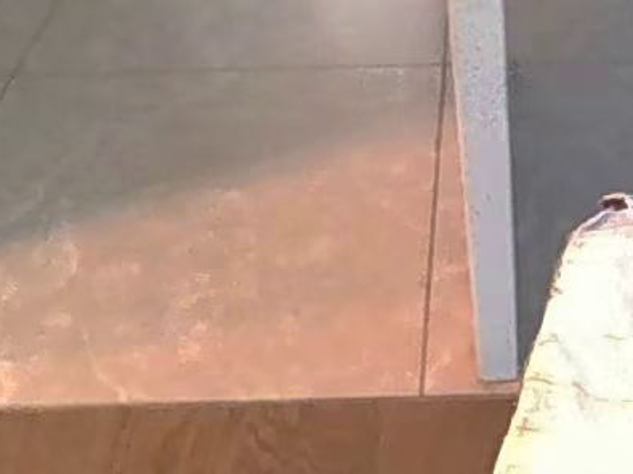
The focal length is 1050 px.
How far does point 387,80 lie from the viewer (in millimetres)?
1540

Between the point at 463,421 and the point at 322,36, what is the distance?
789mm

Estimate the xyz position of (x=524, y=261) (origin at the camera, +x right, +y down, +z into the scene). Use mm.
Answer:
(246, 28, 1210)

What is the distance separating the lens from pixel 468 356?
111.7cm

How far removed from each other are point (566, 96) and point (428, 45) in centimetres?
25.1

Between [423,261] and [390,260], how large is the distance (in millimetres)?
40

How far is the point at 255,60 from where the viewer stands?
5.290 feet

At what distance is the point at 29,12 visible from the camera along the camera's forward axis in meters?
1.789

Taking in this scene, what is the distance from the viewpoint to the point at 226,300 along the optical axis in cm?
123.5

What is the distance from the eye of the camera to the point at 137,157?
1464 mm

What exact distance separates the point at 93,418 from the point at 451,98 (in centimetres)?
67.2

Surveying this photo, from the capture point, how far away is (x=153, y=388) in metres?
1.150

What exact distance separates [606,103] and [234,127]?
51.3 centimetres

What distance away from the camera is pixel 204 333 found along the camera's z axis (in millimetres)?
1200

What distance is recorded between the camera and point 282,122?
4.875 feet

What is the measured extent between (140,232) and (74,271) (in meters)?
0.089

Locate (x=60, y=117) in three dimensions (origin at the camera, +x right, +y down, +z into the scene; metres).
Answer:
(-0.337, -0.162, 1.554)

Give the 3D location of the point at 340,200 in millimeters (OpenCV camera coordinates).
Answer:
(36, -46, 1345)
